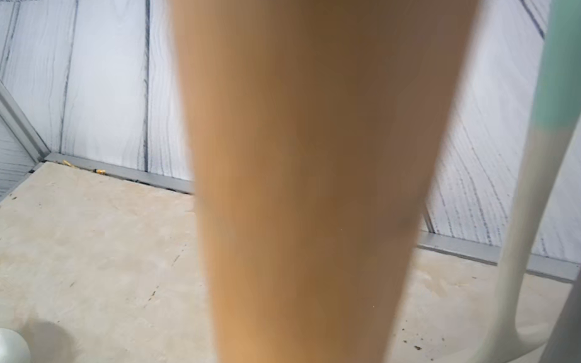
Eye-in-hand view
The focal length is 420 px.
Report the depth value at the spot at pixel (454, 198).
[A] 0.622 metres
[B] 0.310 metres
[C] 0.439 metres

C

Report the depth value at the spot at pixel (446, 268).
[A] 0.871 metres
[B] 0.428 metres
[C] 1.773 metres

B

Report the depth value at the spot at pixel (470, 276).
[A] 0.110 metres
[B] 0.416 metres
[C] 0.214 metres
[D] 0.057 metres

B

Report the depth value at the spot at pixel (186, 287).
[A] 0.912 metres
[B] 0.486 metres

B

